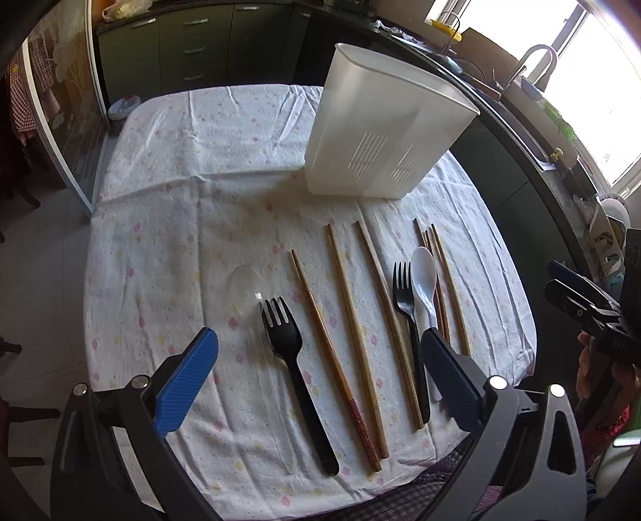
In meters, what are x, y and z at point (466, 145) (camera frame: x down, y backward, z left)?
(-0.358, -0.592, -0.453)

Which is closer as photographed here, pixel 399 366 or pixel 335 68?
pixel 335 68

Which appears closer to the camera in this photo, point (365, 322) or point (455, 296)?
point (365, 322)

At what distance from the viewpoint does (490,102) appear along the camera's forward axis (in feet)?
2.163

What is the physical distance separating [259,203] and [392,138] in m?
0.148

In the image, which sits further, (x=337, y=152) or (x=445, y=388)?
(x=337, y=152)

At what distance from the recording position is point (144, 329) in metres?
0.166

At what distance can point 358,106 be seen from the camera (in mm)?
163

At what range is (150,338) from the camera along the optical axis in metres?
0.165

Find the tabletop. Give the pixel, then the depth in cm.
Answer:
(168, 225), 21.1 cm

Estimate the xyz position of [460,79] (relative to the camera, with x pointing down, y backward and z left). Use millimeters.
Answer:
(-671, -603, -524)

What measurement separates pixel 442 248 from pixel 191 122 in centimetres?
38.5

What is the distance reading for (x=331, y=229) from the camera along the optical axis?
0.251 m

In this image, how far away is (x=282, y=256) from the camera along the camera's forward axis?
9.03 inches

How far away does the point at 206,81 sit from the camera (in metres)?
1.273

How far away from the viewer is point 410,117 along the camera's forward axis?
17.5cm

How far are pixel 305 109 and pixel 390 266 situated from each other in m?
0.288

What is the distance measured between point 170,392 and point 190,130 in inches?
12.92
